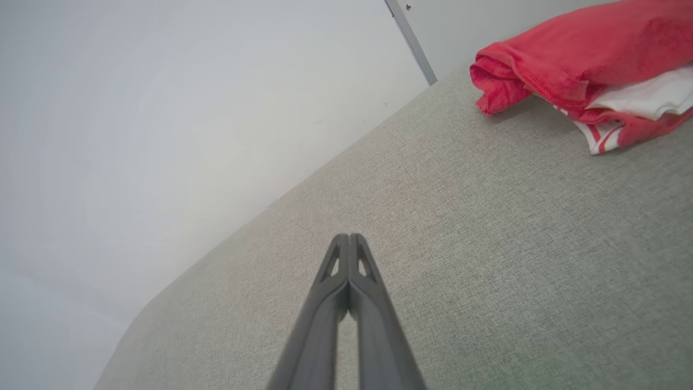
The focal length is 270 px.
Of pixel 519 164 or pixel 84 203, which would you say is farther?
pixel 84 203

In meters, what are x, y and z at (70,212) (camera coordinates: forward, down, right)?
(0.599, 0.041, -0.647)

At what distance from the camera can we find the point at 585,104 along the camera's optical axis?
175 millimetres

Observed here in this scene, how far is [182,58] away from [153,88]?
91mm

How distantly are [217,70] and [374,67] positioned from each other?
1.084 ft

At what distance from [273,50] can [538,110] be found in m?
0.50

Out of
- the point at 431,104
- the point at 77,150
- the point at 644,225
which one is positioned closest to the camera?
the point at 644,225

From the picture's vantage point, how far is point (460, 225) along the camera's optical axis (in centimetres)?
20.0

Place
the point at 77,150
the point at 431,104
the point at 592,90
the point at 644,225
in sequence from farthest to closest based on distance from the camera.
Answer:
the point at 77,150
the point at 431,104
the point at 592,90
the point at 644,225

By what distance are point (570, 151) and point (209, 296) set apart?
17.23 inches

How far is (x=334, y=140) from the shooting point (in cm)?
65.2

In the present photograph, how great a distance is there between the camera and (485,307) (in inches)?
6.14

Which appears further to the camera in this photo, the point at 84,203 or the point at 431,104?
the point at 84,203

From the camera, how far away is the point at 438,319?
0.17 metres

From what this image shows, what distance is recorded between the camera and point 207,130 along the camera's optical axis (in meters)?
0.60

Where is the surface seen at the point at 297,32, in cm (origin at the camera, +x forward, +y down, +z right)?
(53.1, -32.7, -9.6)

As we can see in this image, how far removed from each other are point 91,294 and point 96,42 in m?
0.63

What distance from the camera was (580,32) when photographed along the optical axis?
0.19m

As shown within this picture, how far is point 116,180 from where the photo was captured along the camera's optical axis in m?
0.60

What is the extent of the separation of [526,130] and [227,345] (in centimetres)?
35.4

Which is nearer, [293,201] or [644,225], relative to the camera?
[644,225]

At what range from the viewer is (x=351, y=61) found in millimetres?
568

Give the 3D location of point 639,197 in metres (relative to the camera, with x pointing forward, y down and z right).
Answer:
(0.139, 0.002, 0.162)
